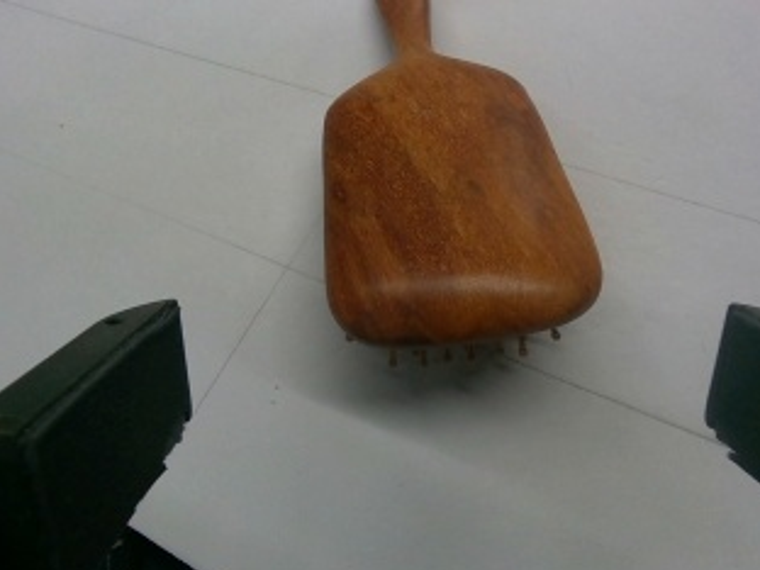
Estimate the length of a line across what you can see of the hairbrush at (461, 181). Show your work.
Real size ~ 8.1 cm
Edge pixels: (325, 184), (566, 179)
Size in the image = sqrt((566 - 325)**2 + (184 - 179)**2) = 241 px
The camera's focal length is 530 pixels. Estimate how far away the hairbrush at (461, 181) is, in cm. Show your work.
Depth = focal length * real size / size in the image = 530 * 8.1 / 241 = 17.8 cm
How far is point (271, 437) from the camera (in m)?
0.19
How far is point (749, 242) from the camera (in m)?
0.20
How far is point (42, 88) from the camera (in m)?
0.29
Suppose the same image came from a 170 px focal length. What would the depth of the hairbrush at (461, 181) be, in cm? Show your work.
Depth = focal length * real size / size in the image = 170 * 8.1 / 241 = 5.7 cm
